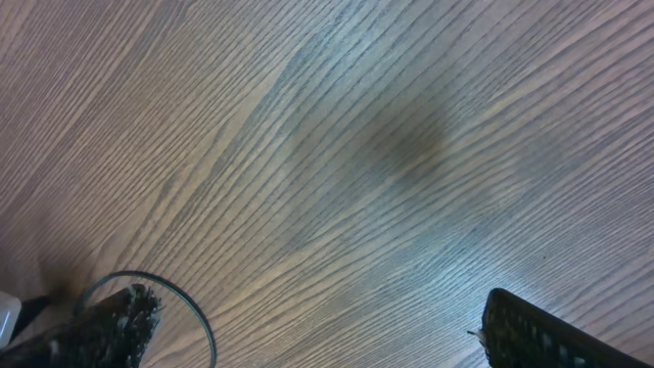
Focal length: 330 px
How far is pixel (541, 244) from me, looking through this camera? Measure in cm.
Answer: 25.9
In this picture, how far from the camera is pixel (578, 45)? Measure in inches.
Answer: 8.8
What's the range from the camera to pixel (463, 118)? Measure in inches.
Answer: 9.6
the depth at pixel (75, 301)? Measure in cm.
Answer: 34.3
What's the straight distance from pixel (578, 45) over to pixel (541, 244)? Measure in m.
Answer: 0.146
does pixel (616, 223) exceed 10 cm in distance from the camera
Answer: Yes.
